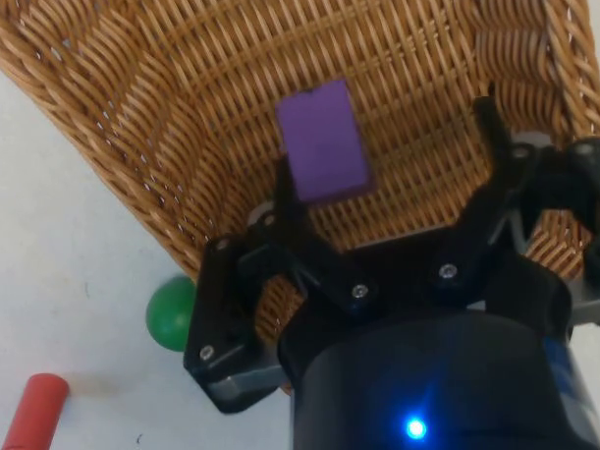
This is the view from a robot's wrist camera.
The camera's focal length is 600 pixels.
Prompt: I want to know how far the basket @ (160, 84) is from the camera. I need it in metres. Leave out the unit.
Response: 0.266

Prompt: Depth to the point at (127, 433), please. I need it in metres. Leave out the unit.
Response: 0.484

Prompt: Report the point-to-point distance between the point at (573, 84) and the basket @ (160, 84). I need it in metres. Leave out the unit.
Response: 0.171

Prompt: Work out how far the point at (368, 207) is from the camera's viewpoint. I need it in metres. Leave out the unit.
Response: 0.320

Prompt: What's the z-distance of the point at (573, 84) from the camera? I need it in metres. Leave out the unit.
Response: 0.234

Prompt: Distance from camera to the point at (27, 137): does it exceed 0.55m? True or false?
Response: false

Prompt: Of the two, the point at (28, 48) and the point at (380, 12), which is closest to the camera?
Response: point at (28, 48)

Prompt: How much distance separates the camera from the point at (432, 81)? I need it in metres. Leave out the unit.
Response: 0.280

